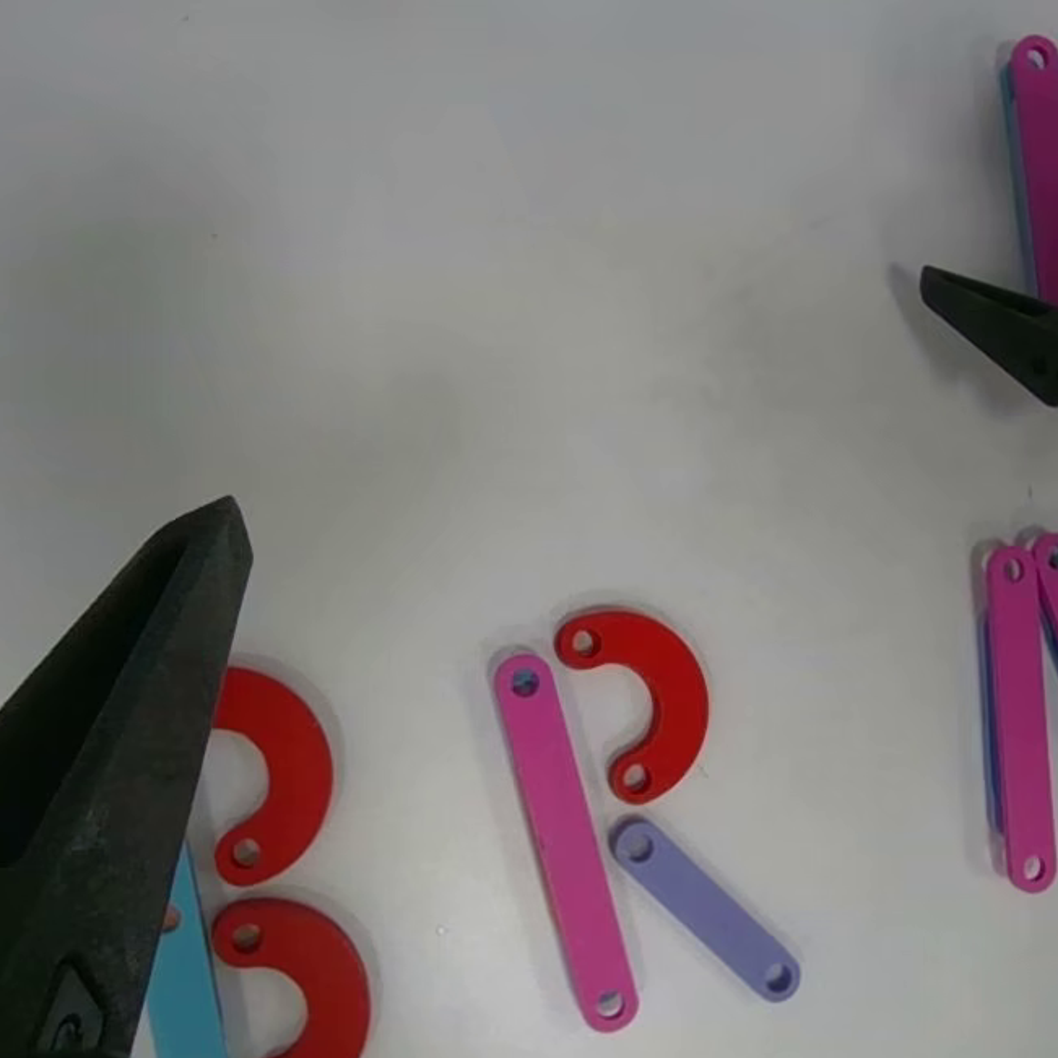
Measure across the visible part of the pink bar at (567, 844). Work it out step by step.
Physical span ≈ 13.2 cm
Opposite edges: (518, 656), (615, 1029)
Span in pixels = √((615 − 518)² + (1029 − 656)²) = 385 px
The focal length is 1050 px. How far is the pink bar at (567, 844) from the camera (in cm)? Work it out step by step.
Depth = focal length × physical span ÷ span in pixels = 1050 × 13.2 ÷ 385 = 36.0 cm
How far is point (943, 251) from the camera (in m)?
0.41
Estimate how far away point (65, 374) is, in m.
0.34
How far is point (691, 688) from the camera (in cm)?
37.3
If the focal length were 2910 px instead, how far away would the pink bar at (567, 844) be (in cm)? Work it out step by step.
Depth = focal length × physical span ÷ span in pixels = 2910 × 13.2 ÷ 385 = 99.8 cm
